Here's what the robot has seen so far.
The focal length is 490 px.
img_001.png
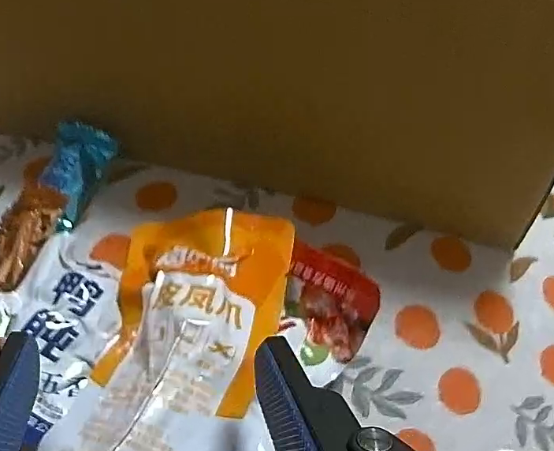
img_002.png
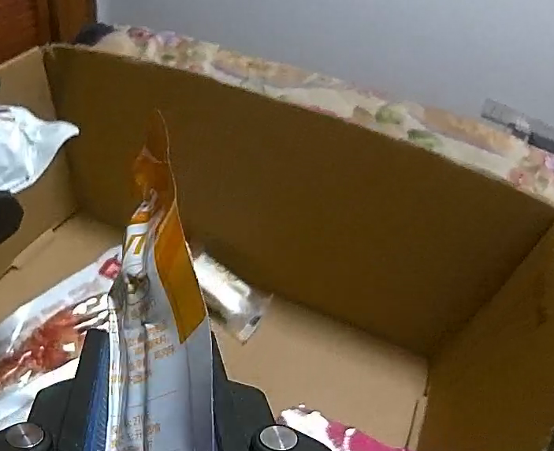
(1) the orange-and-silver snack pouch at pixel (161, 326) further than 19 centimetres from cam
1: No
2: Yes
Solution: 1: No
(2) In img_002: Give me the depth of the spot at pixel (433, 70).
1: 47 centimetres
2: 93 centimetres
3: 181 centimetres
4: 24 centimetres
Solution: 3: 181 centimetres
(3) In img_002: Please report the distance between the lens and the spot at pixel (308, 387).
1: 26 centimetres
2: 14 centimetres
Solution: 1: 26 centimetres
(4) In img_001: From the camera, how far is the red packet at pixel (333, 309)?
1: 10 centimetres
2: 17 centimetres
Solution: 2: 17 centimetres
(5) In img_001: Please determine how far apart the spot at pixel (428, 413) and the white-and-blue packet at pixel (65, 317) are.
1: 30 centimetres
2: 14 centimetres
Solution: 2: 14 centimetres
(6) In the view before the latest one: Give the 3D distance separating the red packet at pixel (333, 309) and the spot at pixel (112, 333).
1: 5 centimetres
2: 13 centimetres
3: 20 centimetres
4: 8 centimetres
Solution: 4: 8 centimetres
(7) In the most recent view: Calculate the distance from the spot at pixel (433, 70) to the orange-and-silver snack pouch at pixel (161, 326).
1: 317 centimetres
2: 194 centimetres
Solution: 2: 194 centimetres
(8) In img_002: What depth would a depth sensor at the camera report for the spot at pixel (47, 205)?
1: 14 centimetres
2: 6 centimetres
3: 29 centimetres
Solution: 3: 29 centimetres
